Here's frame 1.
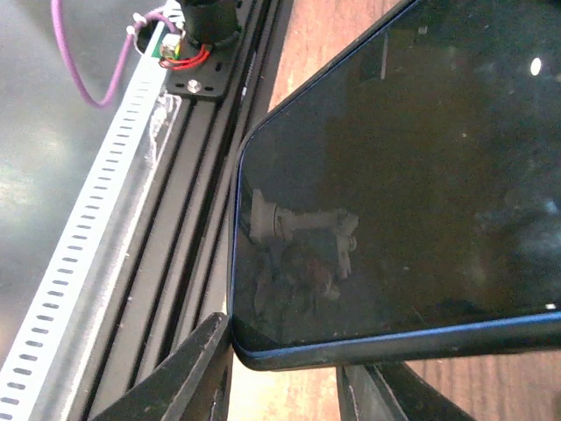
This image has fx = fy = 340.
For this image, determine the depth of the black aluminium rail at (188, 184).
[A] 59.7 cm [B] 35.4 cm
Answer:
[B]
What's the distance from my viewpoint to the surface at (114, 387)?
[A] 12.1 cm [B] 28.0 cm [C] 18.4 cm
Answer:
[B]
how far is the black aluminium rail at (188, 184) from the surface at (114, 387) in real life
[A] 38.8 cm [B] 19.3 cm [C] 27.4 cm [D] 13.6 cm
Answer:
[B]
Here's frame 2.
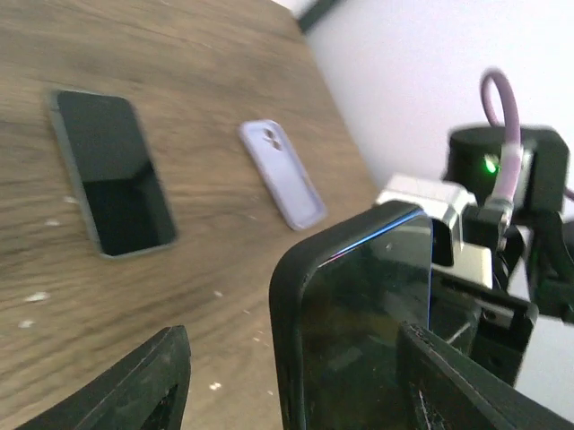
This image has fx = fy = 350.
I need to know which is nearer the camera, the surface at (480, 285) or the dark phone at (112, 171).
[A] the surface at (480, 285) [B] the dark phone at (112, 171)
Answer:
[A]
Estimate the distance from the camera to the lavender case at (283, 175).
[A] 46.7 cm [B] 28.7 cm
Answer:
[A]
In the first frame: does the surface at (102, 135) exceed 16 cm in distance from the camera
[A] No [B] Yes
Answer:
[B]
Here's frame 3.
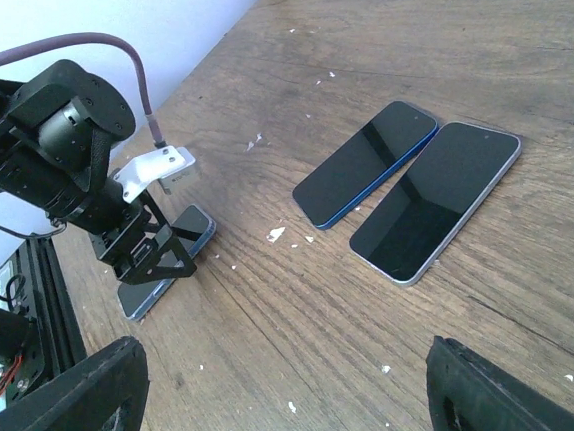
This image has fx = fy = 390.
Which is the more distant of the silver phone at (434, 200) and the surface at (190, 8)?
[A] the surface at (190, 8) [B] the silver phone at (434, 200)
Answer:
[A]
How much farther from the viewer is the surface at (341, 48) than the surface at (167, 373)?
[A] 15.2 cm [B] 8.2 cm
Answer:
[A]
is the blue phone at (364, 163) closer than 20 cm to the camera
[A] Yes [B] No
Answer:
[B]
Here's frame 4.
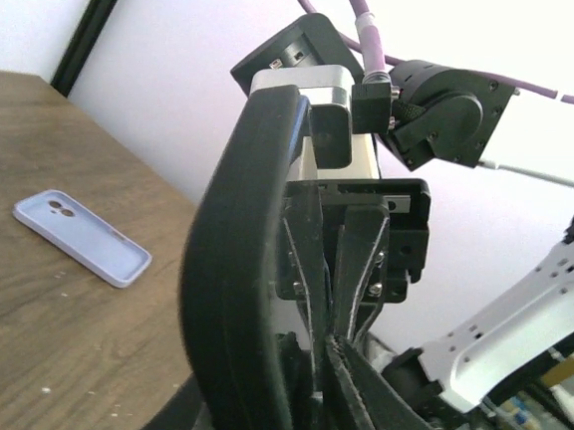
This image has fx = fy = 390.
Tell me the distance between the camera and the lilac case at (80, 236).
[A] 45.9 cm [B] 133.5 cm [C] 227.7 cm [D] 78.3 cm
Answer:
[A]
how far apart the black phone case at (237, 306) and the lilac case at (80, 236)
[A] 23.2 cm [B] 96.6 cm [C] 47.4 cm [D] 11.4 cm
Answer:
[C]
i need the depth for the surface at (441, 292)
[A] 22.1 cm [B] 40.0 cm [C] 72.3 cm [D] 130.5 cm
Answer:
[C]
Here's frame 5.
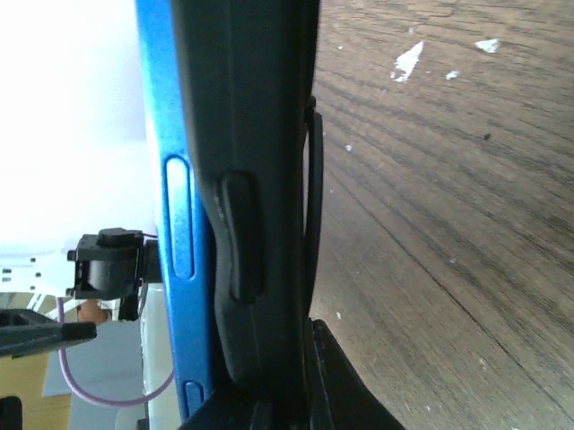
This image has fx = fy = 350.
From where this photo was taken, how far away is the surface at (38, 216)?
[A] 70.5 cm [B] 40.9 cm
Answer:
[A]
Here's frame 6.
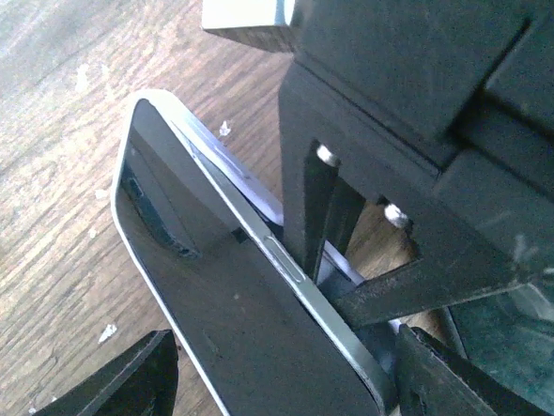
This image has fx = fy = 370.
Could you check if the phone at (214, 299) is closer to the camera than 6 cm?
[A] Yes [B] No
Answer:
[B]
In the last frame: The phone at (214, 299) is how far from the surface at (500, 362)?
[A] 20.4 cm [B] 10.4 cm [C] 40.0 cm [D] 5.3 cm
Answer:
[B]
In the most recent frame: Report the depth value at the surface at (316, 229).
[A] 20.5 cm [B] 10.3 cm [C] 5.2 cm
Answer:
[B]
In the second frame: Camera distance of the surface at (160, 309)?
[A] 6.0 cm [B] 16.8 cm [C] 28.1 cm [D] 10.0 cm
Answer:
[C]
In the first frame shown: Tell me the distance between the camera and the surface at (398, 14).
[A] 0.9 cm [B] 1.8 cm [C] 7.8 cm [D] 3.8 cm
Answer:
[C]
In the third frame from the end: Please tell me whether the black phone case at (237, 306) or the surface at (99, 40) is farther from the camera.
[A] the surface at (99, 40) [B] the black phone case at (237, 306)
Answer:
[A]
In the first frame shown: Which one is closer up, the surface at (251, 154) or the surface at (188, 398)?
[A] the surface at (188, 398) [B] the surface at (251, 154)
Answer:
[A]
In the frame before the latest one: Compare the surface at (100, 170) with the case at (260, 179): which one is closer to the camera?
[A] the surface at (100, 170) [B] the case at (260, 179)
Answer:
[B]
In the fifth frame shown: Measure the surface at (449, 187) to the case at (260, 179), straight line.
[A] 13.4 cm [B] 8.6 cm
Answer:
[A]
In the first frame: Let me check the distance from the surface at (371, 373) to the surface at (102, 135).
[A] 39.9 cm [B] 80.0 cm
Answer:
[A]
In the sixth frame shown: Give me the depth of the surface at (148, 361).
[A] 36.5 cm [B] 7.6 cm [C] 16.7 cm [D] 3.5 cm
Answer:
[B]
